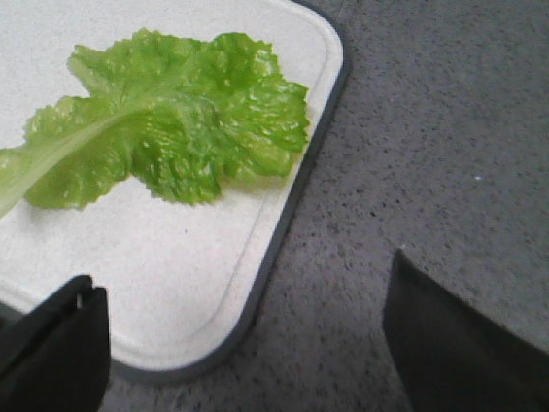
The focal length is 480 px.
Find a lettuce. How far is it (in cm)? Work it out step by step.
Pixel: (187, 116)
Edge pixels: (24, 131), (305, 102)
Size in the image = sqrt((305 - 24)**2 + (131 - 102)**2) = 282 px
Physical size ~ 13.7 cm
Distance from the camera = focal length * physical size / size in the image = 480 * 13.7 / 282 = 23.3 cm
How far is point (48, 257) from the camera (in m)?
0.214
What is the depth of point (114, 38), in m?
0.280
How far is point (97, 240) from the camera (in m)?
0.221
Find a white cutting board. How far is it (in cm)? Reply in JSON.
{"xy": [176, 266], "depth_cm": 22.0}
